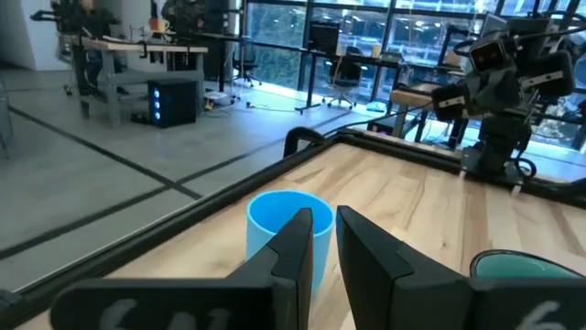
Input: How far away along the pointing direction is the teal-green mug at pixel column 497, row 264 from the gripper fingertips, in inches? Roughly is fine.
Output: 4 inches
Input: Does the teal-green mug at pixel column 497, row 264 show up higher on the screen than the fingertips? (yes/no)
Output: no
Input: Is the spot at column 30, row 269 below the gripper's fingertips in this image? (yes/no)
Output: yes
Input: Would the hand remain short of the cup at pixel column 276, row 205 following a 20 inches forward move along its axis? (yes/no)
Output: no
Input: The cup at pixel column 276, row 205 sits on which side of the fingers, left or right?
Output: left
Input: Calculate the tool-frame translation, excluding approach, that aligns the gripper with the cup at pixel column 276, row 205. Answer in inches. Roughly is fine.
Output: left by 1 inch, down by 4 inches
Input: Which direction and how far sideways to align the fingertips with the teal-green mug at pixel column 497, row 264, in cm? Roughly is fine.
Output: right by 16 centimetres
